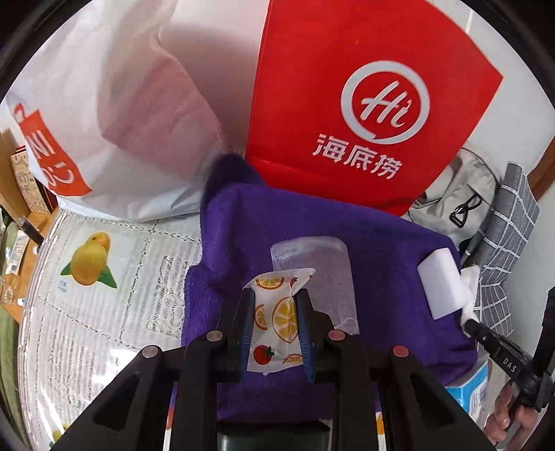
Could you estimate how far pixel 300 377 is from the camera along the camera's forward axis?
0.156 metres

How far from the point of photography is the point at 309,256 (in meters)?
0.213

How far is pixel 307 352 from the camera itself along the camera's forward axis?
0.242 feet

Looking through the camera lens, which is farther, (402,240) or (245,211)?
(402,240)

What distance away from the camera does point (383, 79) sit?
0.384 ft

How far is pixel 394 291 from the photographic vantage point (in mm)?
222

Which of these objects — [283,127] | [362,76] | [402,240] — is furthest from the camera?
[402,240]

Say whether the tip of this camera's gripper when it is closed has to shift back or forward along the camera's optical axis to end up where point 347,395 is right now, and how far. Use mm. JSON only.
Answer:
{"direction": "back", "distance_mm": 84}

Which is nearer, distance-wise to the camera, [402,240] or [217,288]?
[217,288]

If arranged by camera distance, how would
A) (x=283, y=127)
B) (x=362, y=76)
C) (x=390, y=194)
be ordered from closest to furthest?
(x=362, y=76) → (x=283, y=127) → (x=390, y=194)

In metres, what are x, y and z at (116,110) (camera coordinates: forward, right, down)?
(0.079, -0.090, -0.075)

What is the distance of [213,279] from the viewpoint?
0.156 metres

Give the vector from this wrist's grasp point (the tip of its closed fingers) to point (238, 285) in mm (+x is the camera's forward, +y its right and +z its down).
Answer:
(51, -31, 4)

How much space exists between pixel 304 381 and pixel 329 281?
100 millimetres

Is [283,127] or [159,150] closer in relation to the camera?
[159,150]

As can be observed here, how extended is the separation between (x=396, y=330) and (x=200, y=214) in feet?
0.813

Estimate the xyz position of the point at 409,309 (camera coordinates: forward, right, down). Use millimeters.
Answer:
(213, 166, 84)

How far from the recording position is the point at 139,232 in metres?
0.198

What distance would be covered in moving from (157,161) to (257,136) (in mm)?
99

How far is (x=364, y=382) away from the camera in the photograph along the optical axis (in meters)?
0.050

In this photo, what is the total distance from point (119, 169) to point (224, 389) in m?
0.178

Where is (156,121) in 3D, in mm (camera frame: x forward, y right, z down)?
(115, -82, -83)

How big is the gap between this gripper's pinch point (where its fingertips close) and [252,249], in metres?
0.082

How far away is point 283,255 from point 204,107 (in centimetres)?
16.1

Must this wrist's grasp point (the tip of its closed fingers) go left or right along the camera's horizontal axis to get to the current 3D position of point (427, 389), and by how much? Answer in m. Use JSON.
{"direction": "right", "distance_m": 0.051}

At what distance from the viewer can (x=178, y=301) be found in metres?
0.178

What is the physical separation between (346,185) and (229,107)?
0.156 metres
